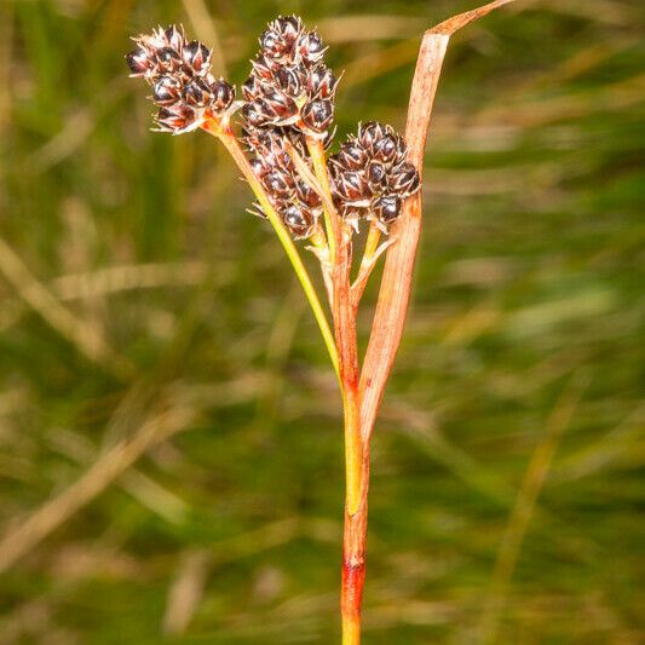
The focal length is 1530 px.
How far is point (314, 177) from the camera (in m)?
0.124
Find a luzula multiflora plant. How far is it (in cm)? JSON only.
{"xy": [320, 203], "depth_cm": 12.5}
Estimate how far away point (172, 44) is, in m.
0.121
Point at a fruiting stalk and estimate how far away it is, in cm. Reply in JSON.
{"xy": [280, 231], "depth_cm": 11.6}
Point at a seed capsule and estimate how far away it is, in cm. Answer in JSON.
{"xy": [176, 119], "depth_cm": 12.0}
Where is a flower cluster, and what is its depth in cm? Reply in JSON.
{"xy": [278, 122], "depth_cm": 12.0}
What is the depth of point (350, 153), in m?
0.124
